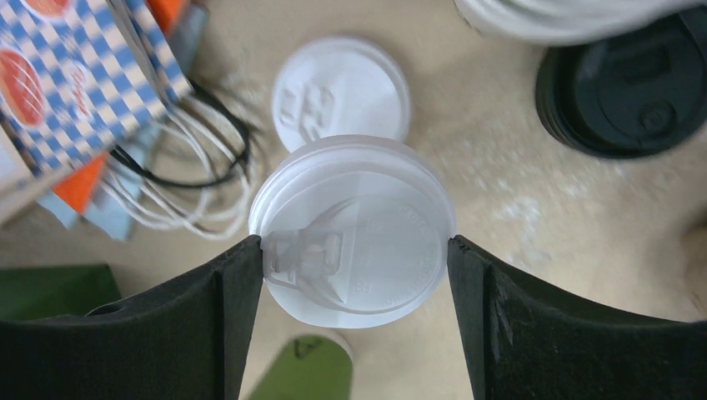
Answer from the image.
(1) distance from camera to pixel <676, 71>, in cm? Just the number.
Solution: 18.1
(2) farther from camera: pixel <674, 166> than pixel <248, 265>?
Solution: yes
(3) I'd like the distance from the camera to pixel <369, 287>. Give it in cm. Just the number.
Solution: 16.3
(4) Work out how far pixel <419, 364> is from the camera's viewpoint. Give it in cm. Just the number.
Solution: 31.2
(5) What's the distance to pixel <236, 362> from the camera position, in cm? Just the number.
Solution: 11.4
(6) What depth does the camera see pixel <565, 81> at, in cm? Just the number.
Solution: 19.6
